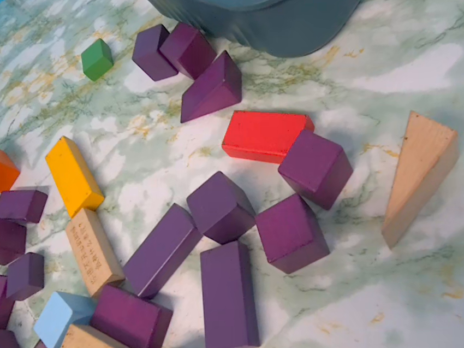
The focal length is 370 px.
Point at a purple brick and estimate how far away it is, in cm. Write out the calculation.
Pixel: (172, 239)
Endpoints: (144, 239), (178, 266)
Size in pixels = sqrt((178 - 144)^2 + (266 - 239)^2) = 43 px
Physical size ≈ 3.1 cm
Depth = focal length * physical size / size in pixels = 370 * 3.1 / 43 = 26.7 cm
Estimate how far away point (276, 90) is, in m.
0.28
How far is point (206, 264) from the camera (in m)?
0.23
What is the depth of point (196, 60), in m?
0.31
